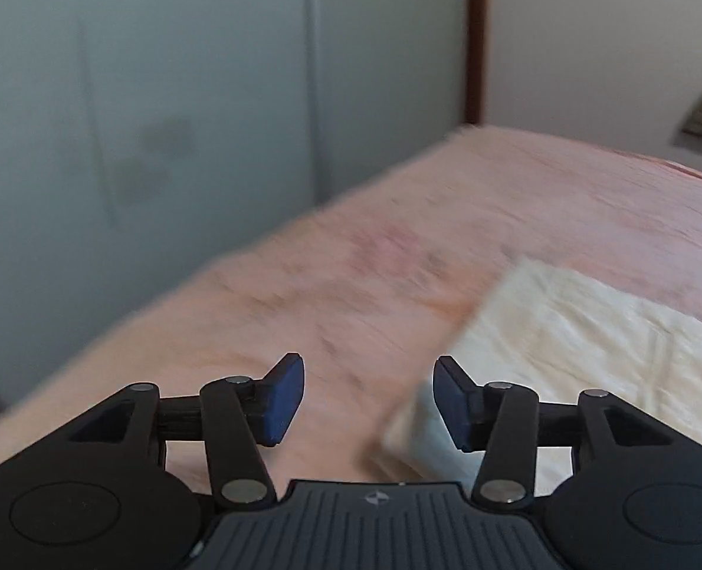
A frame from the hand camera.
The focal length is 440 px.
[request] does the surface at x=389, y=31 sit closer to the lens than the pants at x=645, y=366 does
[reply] no
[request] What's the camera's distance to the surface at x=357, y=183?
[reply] Measured from the camera, the surface at x=357, y=183 is 110.5 cm away.
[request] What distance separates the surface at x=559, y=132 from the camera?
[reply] The surface at x=559, y=132 appears at a camera distance of 141.5 cm.
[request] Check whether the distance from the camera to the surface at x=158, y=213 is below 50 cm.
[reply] no
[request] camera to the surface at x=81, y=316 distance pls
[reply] The surface at x=81, y=316 appears at a camera distance of 57.0 cm.
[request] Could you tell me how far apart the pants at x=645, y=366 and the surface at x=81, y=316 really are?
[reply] The direct distance between the pants at x=645, y=366 and the surface at x=81, y=316 works out to 67.5 cm.
